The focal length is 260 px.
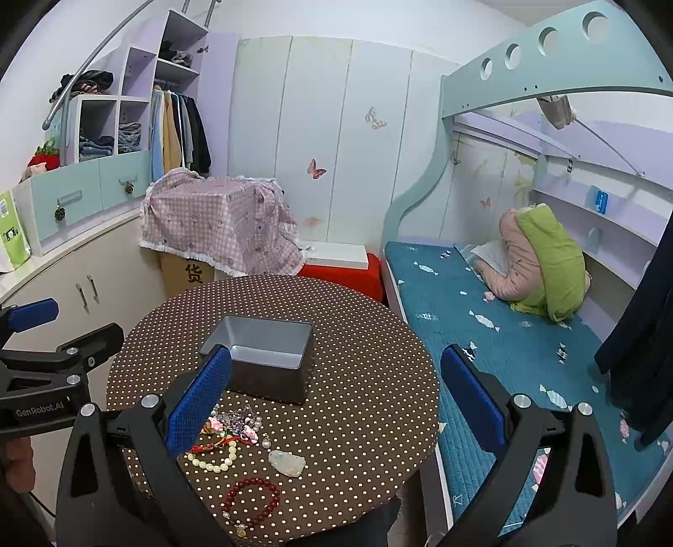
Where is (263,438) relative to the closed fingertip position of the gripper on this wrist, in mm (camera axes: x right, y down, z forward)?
(-92, 168, 140)

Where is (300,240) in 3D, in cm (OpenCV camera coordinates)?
(-25.0, -23.5, 179.5)

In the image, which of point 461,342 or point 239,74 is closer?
point 461,342

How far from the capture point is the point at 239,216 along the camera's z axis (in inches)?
43.76

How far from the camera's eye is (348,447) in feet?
0.888

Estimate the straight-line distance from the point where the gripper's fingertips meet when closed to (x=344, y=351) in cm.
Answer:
32.0

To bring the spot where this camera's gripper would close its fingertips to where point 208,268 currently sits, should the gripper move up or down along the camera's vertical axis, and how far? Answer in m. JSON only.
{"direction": "up", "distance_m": 0.065}

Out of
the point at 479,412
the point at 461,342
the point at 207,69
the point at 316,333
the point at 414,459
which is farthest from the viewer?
the point at 207,69

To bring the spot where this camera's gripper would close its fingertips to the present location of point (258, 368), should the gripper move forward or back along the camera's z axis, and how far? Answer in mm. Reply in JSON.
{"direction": "forward", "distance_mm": 164}

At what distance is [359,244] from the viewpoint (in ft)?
5.971

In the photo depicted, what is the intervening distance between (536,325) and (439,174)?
1116mm

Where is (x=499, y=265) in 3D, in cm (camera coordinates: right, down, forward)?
(92.9, -4.8, 126.7)

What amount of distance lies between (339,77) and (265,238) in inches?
44.86

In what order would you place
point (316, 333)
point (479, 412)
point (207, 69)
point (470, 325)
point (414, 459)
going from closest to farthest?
point (479, 412), point (414, 459), point (316, 333), point (470, 325), point (207, 69)

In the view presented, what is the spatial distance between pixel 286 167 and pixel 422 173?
903 mm

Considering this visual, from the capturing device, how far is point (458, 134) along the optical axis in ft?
4.692

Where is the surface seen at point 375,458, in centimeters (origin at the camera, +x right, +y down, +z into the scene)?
(4.9, 22.5, 25.8)

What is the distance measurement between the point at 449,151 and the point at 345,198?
0.789m

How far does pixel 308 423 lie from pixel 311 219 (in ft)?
5.130

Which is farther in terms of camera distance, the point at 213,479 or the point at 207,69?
the point at 207,69

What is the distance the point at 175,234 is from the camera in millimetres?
1035

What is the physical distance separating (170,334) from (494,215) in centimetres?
203.1

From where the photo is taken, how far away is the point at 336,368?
0.396m

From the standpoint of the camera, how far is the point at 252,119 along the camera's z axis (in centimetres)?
143.1

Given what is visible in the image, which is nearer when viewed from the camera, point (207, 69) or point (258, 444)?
point (258, 444)

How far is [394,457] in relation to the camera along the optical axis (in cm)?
25.6

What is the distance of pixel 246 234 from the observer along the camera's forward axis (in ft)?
3.981
